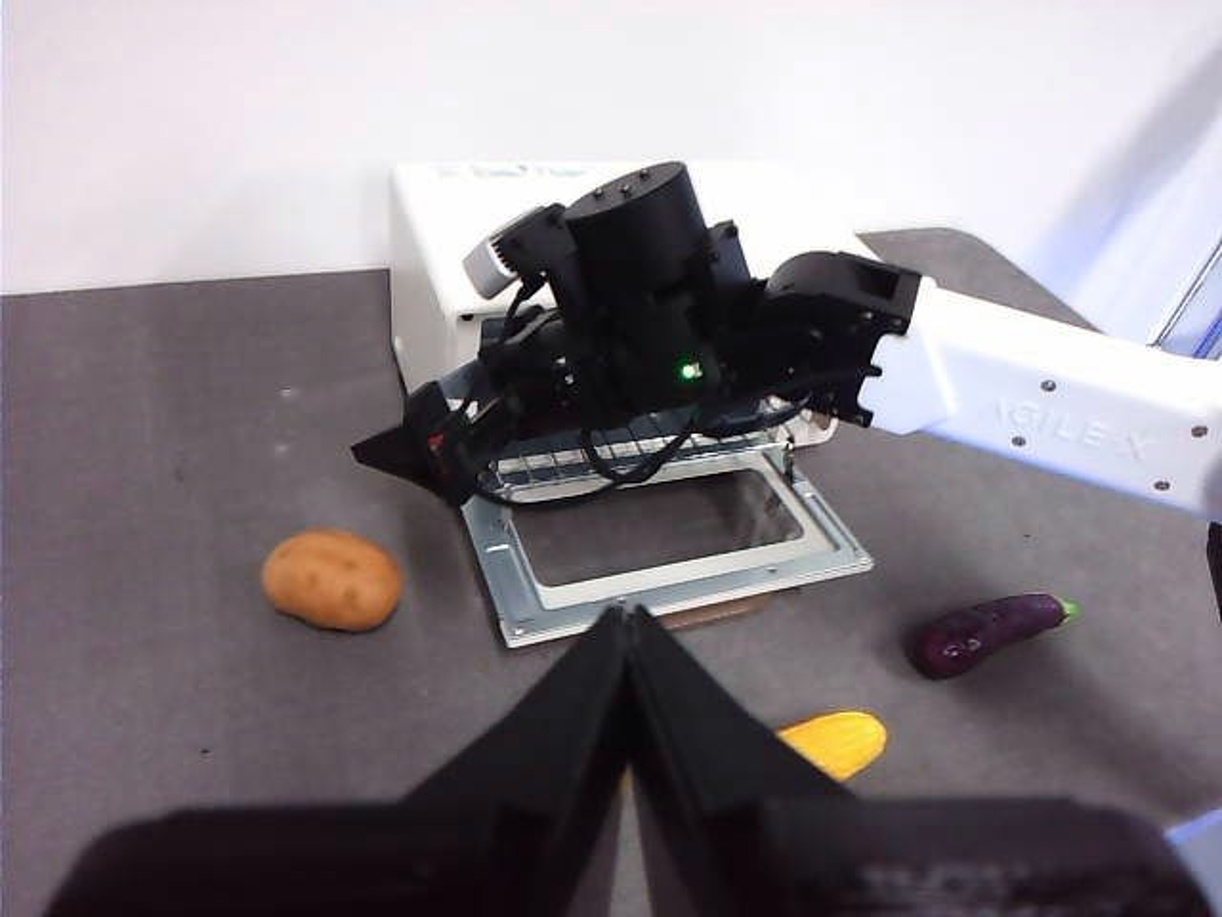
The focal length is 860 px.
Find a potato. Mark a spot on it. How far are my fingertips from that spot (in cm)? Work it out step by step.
Where the fingertips would meet: at (631, 668), depth ≈ 12.3 cm
Potato: at (335, 577), depth ≈ 56.9 cm
Forward = object depth - fingertip depth = 56.9 - 12.3 = 44.6 cm
Right of the fingertips ≈ -19.1 cm
Down from the fingertips ≈ 4.8 cm
Distance = √(forward² + right² + down²) = √(44.6² + (-19.1)² + 4.8²) = 48.8 cm
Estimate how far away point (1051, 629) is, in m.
0.685
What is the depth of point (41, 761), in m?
0.504
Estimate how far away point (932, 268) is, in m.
1.124
